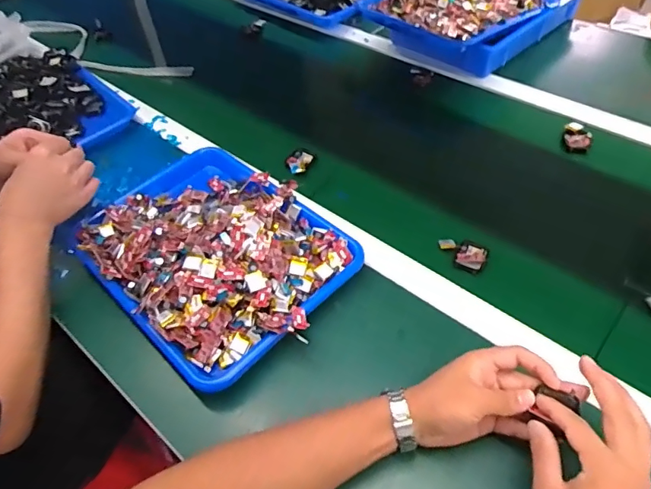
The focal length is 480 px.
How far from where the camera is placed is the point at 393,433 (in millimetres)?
421

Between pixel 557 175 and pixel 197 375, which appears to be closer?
pixel 197 375

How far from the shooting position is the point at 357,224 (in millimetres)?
642

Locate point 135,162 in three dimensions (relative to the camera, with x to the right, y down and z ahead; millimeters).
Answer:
(-302, -130, 771)

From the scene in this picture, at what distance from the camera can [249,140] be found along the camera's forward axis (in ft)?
3.140

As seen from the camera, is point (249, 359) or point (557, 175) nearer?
point (249, 359)

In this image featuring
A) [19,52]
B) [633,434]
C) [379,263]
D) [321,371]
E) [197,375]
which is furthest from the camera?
[19,52]

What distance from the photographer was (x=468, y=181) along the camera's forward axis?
1.169 metres

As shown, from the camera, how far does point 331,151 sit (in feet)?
3.794

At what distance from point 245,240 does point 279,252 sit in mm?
42

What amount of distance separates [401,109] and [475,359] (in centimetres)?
80.3

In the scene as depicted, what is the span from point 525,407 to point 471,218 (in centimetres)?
83.1

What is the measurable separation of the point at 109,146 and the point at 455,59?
1.879 feet

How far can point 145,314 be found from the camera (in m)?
0.525

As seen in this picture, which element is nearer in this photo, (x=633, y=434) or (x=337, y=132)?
(x=633, y=434)

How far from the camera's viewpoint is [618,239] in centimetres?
98.8

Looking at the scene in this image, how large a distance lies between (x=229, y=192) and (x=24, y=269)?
257 mm

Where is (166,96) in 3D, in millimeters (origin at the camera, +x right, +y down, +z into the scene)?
(-287, -268, 877)

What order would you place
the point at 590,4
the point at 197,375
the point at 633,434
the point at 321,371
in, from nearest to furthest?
1. the point at 633,434
2. the point at 197,375
3. the point at 321,371
4. the point at 590,4

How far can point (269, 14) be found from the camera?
1058 millimetres

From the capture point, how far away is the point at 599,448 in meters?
0.355

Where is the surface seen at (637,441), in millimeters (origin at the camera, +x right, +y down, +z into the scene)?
(232, 146, 356)

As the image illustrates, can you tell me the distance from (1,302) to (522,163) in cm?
101.1
